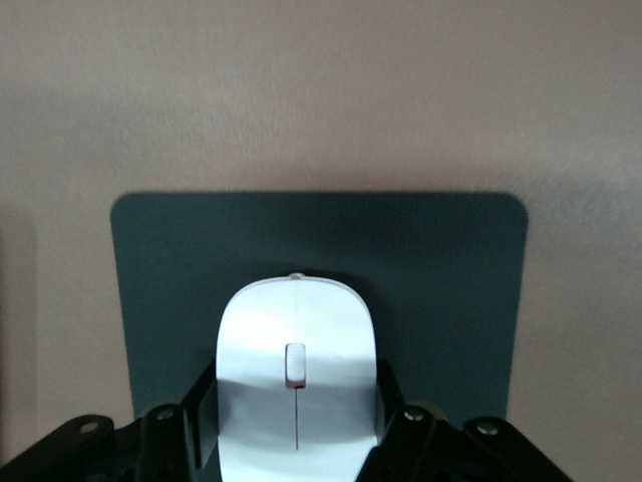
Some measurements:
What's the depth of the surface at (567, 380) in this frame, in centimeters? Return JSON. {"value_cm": 16.1}
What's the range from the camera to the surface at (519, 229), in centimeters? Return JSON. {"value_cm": 15.0}
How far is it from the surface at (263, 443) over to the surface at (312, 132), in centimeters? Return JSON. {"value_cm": 11.2}
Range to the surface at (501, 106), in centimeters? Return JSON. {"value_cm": 14.2}
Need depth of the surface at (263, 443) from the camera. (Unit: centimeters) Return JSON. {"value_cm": 13.2}
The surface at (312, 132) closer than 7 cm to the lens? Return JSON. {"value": false}
